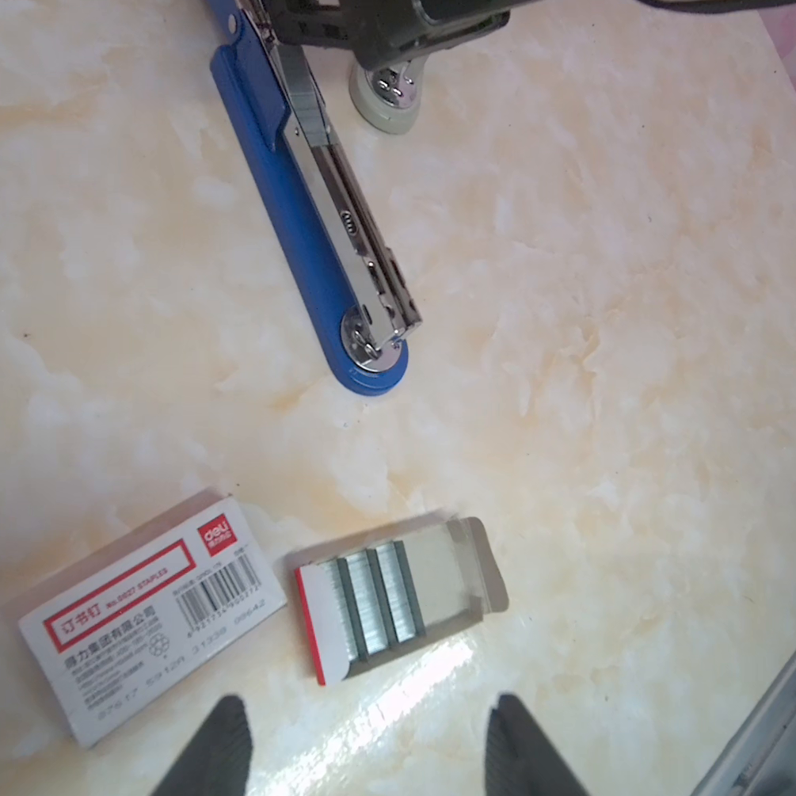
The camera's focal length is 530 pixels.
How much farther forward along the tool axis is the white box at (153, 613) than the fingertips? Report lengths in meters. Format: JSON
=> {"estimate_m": 0.061}
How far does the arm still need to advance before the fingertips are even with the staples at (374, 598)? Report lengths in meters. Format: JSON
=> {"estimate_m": 0.093}
